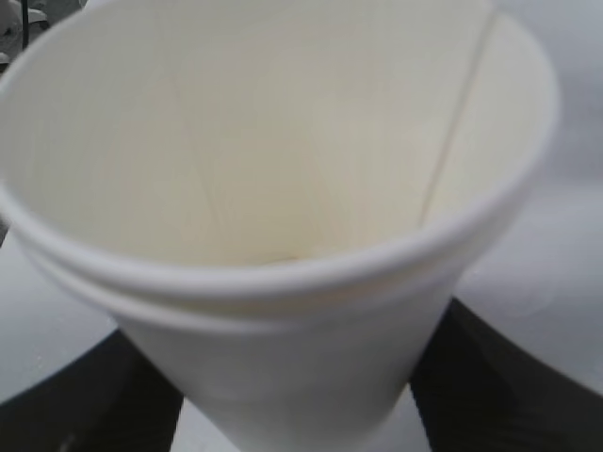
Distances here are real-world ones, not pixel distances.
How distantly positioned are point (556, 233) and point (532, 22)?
199mm

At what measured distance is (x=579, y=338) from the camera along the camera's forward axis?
0.167 metres

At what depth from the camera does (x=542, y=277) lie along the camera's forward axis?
18.7 cm

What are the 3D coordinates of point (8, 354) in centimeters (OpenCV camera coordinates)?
(-12.7, 6.3, 20.1)

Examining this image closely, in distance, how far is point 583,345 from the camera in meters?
0.166

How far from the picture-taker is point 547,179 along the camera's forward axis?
0.223 m

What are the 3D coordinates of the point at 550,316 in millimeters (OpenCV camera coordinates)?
(93, 40, 175)

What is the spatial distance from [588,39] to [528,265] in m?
0.199

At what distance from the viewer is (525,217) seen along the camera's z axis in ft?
0.683

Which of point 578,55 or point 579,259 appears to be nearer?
point 579,259

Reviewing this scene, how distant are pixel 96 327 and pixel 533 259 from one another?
0.189 m

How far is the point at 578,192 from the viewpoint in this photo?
21.4cm

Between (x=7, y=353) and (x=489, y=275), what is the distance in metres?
0.208

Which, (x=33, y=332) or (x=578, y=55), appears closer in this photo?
(x=33, y=332)

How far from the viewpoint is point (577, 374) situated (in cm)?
15.9

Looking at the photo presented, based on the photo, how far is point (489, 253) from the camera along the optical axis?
7.79 inches

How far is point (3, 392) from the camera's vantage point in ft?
0.619

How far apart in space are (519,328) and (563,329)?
0.050 feet

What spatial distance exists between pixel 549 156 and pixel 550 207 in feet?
0.111

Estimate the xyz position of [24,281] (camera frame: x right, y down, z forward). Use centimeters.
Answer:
(-13.7, 3.6, 23.0)
